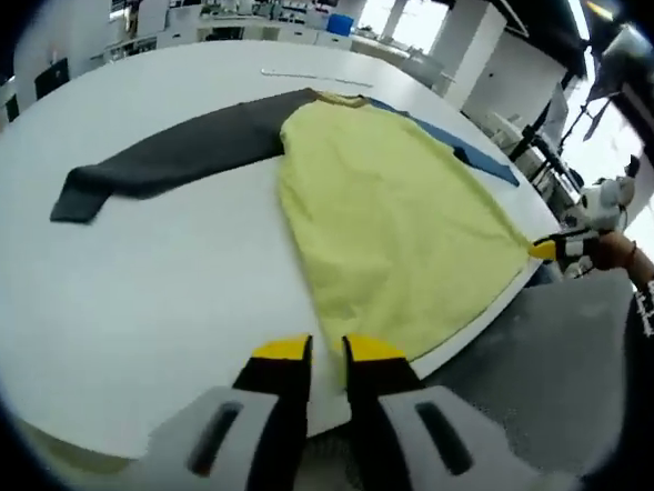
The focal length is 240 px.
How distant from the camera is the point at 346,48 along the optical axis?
1.860 m

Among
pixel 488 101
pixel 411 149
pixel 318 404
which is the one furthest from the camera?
pixel 488 101

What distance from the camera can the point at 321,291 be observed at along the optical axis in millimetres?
170

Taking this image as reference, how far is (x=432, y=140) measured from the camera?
1.192 ft

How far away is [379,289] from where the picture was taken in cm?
18.4

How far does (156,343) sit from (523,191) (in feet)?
2.486

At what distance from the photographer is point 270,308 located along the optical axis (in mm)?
154

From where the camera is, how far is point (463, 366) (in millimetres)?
160

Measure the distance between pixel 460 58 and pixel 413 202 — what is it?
4.645 meters

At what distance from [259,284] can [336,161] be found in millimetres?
170

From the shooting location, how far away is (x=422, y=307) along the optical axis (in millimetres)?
184

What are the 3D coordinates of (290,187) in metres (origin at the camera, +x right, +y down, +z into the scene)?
(-0.035, -0.056, 0.217)

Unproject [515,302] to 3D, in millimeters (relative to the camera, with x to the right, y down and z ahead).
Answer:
(240, 75, 219)

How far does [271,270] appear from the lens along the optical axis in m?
0.170

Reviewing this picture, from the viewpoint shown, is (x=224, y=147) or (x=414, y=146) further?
(x=414, y=146)

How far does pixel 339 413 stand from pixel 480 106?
566.1 cm

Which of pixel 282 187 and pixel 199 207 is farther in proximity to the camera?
pixel 282 187

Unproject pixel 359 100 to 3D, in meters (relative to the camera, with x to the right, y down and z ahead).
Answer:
(0.065, -0.287, 0.398)

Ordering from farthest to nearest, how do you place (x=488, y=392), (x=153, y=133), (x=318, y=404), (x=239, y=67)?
1. (x=239, y=67)
2. (x=153, y=133)
3. (x=488, y=392)
4. (x=318, y=404)

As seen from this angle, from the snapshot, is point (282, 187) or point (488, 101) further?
point (488, 101)

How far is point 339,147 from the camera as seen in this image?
27.7cm

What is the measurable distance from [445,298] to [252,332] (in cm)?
16.8

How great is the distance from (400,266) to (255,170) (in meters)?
0.170
